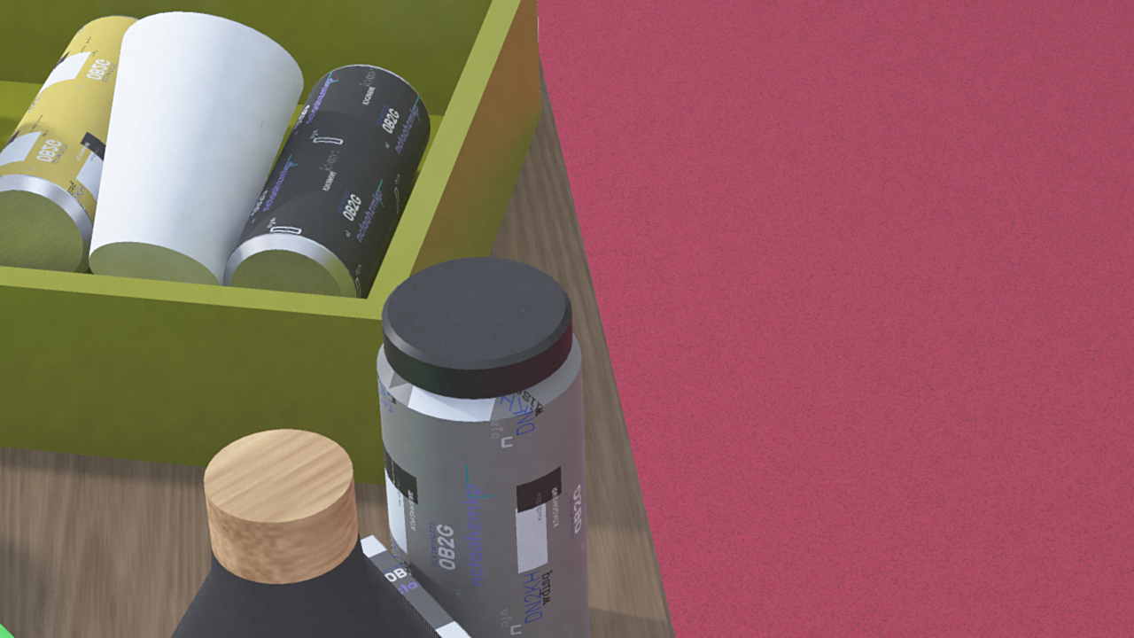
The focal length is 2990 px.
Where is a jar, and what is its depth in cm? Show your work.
Location: (487, 446)
Endpoints: (383, 451), (583, 445)
Apparent span = √((583 - 383)² + (451 - 445)²) = 200 px
Physical span ≈ 6.3 cm
Distance from the camera = focal length · physical span / apparent span = 2990 · 6.3 / 200 = 94.2 cm
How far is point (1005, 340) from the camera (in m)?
2.35
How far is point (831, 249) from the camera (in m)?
2.46
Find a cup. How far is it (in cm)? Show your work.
Location: (189, 145)
Endpoints: (107, 137), (272, 163)
Apparent span = √((272 - 107)² + (163 - 137)²) = 167 px
Physical span ≈ 6.4 cm
Distance from the camera = focal length · physical span / apparent span = 2990 · 6.4 / 167 = 114.6 cm
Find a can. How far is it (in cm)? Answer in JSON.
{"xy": [334, 187], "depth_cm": 115.8}
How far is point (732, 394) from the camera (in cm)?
230.5
